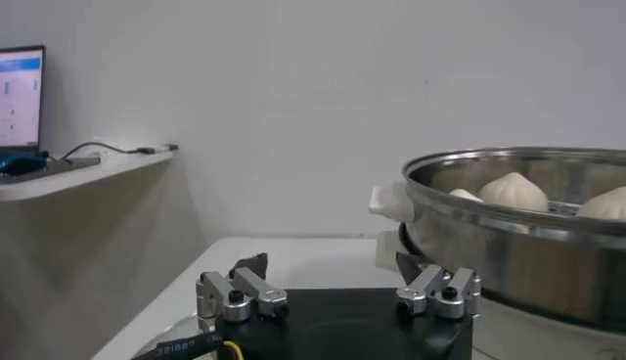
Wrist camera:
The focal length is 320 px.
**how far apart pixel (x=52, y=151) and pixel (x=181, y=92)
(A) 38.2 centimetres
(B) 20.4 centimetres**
(A) 38.2 centimetres

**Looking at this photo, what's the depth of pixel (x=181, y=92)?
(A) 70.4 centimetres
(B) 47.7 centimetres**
(A) 70.4 centimetres

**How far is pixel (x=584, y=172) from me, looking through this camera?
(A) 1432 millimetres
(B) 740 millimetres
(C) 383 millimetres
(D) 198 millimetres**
(C) 383 millimetres

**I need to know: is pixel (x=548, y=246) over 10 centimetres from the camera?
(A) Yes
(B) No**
(A) Yes

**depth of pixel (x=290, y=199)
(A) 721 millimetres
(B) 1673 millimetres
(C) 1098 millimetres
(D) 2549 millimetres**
(A) 721 millimetres

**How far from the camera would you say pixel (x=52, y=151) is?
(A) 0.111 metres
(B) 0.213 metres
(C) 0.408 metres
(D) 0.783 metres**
(D) 0.783 metres

